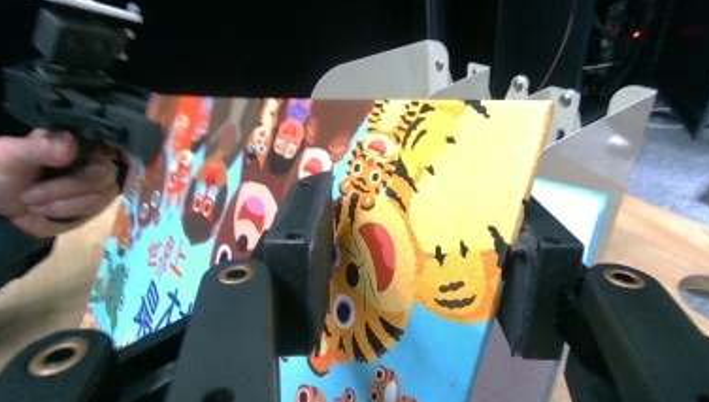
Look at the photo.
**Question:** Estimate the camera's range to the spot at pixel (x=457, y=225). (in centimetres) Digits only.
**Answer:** 8.1

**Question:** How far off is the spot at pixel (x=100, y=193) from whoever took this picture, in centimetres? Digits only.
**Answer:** 31.6

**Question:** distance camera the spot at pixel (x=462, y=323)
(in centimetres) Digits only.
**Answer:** 8.1

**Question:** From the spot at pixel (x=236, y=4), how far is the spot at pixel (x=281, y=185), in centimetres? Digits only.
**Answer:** 106.3

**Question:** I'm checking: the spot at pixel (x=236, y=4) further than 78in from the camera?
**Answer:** no

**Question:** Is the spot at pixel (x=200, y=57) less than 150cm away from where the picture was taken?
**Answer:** yes

